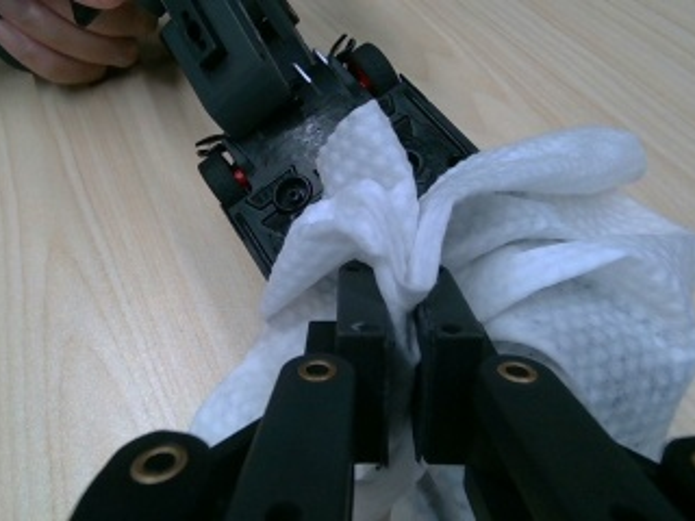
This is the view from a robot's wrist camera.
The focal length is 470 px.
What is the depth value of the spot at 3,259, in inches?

Its depth is about 6.4 inches.

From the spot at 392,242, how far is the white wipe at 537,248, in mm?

Approximately 37 millimetres.

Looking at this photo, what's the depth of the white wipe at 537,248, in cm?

Looks like 10.6 centimetres.

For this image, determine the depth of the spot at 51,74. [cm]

Approximately 20.3 centimetres.

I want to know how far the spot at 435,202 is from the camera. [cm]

It's roughly 9.7 centimetres from the lens.

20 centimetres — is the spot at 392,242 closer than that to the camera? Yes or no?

Yes.

